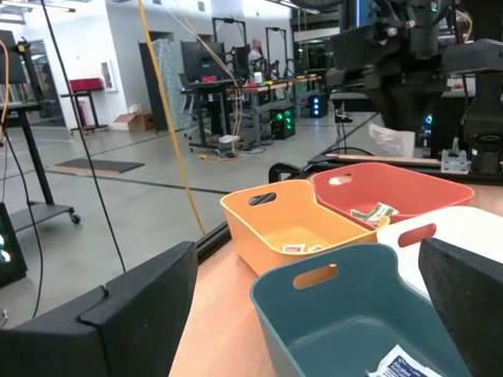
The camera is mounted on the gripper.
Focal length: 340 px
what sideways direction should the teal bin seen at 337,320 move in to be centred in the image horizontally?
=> Left
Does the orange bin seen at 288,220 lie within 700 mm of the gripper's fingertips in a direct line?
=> Yes
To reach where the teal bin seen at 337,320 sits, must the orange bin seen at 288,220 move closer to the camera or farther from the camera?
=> Closer
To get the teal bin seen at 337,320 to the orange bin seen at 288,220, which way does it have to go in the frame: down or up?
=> Up
